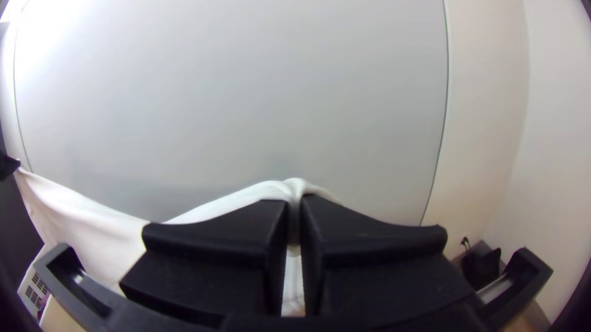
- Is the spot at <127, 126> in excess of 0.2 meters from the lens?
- Yes.
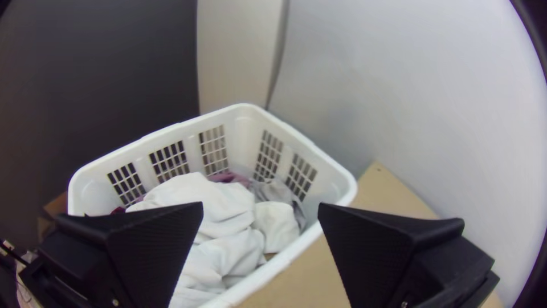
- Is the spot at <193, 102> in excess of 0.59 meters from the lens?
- Yes.
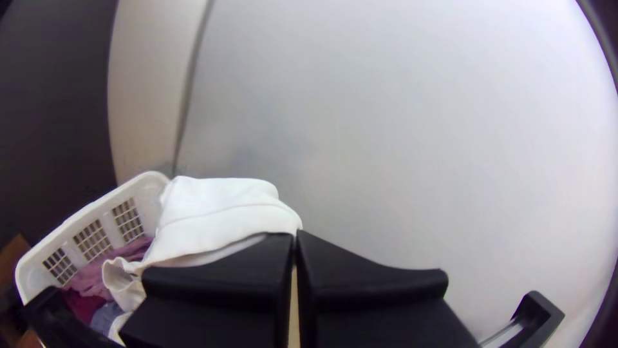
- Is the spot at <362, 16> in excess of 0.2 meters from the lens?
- Yes.
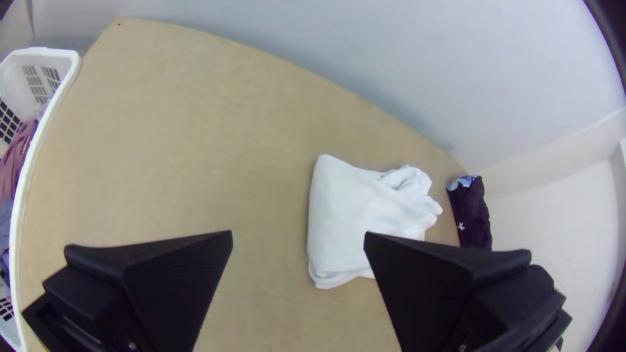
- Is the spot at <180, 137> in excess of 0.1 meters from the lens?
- Yes.
